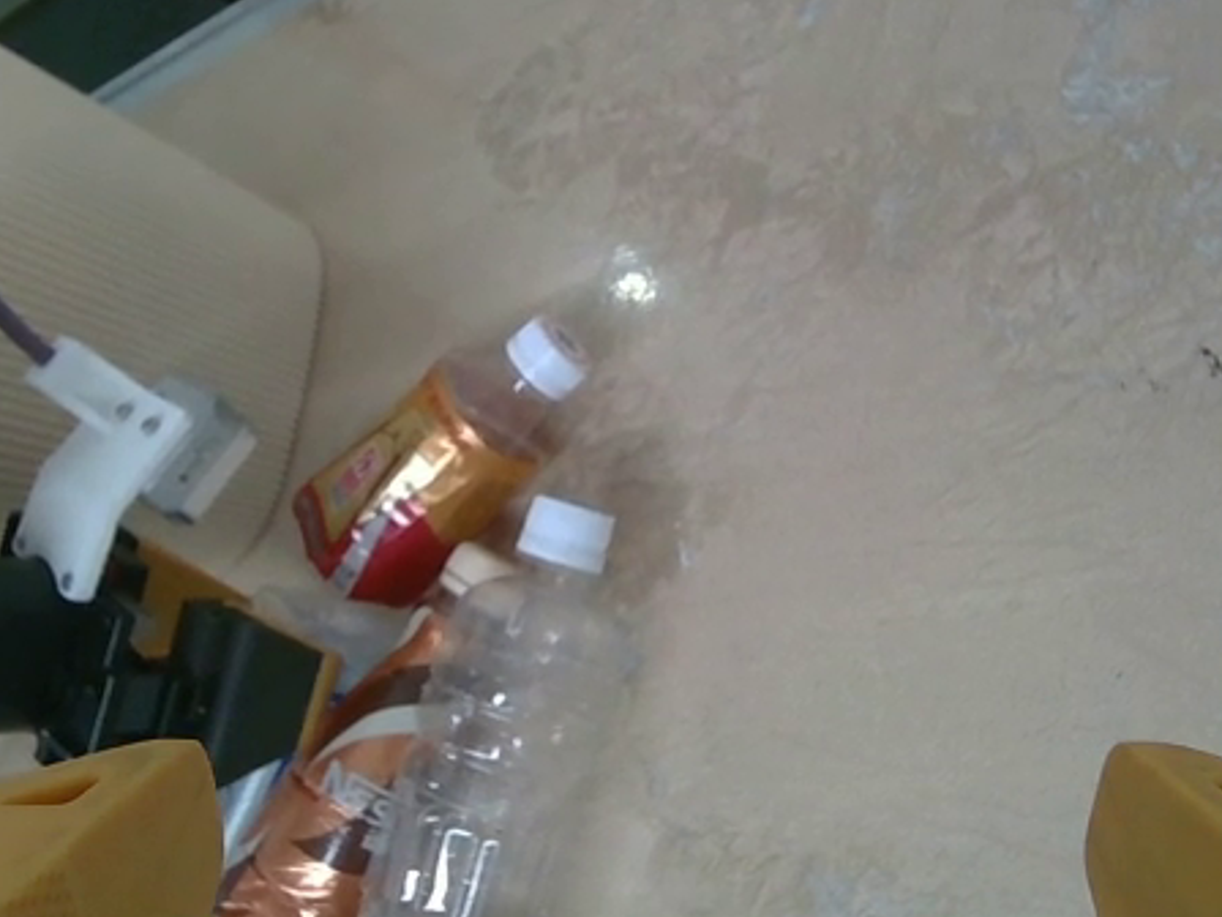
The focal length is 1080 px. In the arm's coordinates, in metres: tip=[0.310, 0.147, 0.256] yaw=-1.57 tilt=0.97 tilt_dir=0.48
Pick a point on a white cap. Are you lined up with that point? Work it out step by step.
White cap: pixel (563, 533)
Spot straight below the gripper: (1178, 801)
Offset right in the picture ≈ -0.173 m
Offset up in the picture ≈ 0.086 m
Picture right, in the arm's axes = (cos(yaw), sin(yaw)) = (cos(-1.57), sin(-1.57)) = (0.001, -1.000)
Picture up, in the arm's axes = (-sin(yaw), cos(yaw)) = (1.000, 0.001)
Move = offset right × picture right + offset up × picture up = -0.173 × (0.001, -1.000) + 0.086 × (1.000, 0.001) = (0.086, 0.173) m
New position = tip + move = (0.310, 0.147) + (0.086, 0.173) = (0.396, 0.320) m
Length of the move = √(0.086² + 0.173²) = 0.193 m
Lined up (within 0.02 m)? 0.193 ≥ 0.02, so no
